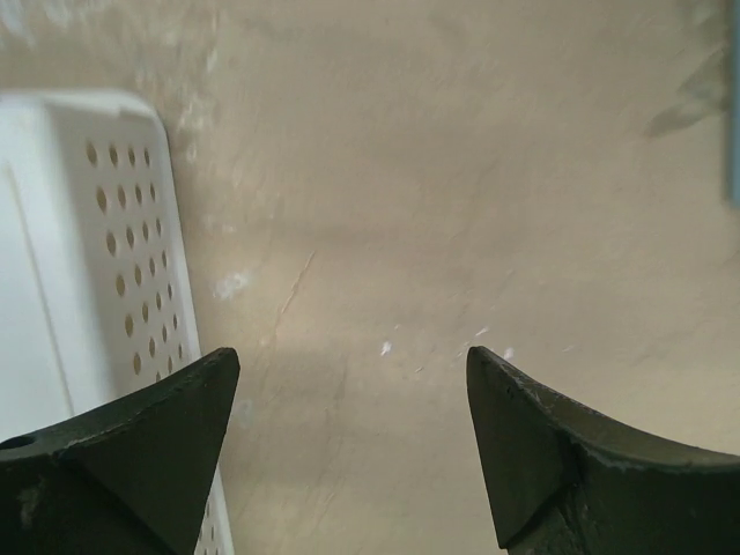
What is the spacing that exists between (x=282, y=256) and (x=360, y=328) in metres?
0.056

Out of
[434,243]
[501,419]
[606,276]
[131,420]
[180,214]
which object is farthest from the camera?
[606,276]

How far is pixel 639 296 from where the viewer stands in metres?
0.262

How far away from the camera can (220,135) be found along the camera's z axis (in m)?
0.206

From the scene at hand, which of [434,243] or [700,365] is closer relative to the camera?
[434,243]

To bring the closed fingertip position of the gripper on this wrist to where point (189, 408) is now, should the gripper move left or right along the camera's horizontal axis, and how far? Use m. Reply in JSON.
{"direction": "left", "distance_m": 0.037}

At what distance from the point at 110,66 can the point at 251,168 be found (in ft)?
0.235

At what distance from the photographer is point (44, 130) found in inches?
4.73

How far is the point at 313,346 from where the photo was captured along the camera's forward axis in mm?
237

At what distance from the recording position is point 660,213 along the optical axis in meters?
0.252

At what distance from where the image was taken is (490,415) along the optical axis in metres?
0.117

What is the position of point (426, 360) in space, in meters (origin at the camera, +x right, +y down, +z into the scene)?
(0.028, 0.044, 0.249)

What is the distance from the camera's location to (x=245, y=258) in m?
0.221

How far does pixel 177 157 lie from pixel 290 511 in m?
0.201

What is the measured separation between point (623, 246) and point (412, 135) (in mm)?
137

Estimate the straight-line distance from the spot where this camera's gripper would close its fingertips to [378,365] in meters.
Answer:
0.100

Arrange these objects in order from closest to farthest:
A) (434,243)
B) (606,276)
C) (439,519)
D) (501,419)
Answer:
(501,419), (434,243), (606,276), (439,519)

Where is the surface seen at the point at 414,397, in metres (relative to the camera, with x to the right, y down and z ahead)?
(0.022, 0.065, 0.254)

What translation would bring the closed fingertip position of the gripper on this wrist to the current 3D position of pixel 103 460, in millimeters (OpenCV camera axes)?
(-37, 5, -74)

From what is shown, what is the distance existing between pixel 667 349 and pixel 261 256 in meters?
0.248

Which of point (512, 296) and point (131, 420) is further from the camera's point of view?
point (512, 296)

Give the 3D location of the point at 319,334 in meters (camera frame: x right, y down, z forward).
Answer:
(-0.029, 0.028, 0.236)

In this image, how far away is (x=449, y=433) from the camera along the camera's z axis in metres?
0.263

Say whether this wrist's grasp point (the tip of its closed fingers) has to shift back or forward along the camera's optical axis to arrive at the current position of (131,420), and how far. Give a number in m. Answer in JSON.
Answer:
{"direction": "back", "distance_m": 0.063}

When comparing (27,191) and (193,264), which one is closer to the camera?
(27,191)

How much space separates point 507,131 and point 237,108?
0.433ft

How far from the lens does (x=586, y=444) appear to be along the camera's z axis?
0.230 feet
